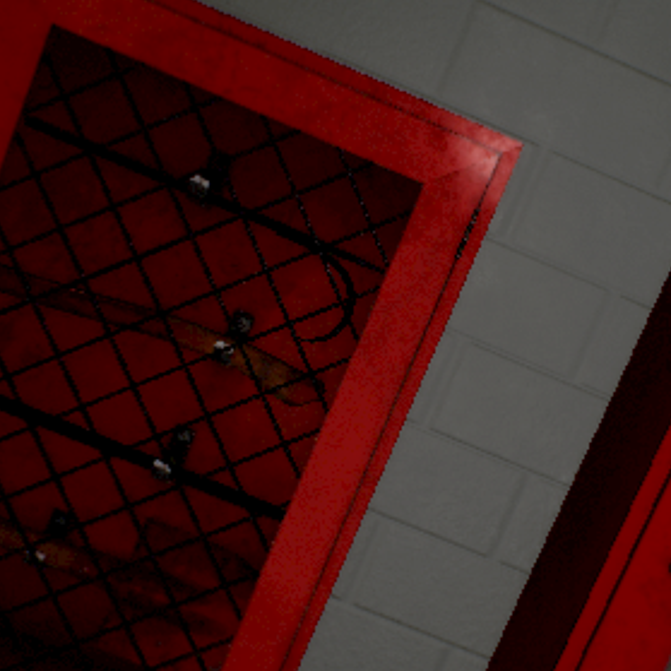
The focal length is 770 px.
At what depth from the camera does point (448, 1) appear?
47.5 inches

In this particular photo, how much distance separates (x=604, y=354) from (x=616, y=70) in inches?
17.8

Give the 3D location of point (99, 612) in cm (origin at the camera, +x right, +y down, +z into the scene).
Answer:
(-40, 47, 134)

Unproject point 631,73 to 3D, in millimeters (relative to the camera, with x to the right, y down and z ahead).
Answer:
(473, -415, 1196)

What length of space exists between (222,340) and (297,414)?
18cm

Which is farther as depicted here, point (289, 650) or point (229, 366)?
point (229, 366)

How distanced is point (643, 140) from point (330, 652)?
1005mm

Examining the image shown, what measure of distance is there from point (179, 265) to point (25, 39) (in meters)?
0.41

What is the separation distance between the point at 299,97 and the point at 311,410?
0.53 meters

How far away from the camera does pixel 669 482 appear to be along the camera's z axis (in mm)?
970

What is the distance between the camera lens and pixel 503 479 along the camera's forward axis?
4.18 feet

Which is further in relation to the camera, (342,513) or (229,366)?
(229,366)

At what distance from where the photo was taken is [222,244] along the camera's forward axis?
49.6 inches

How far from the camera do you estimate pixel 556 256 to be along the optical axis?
1.23 metres

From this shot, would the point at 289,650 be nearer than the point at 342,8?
Yes

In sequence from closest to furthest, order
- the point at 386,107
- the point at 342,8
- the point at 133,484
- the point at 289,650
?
the point at 386,107
the point at 289,650
the point at 342,8
the point at 133,484

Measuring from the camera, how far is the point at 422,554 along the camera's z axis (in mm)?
1298

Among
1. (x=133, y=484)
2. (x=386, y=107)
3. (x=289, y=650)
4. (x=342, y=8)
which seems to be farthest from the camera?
(x=133, y=484)

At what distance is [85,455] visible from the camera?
1313mm

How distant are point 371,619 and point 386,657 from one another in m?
0.07

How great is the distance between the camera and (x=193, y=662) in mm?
1289

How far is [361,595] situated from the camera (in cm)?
131

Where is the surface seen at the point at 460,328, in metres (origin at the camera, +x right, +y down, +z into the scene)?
(0.21, -0.01, 1.26)
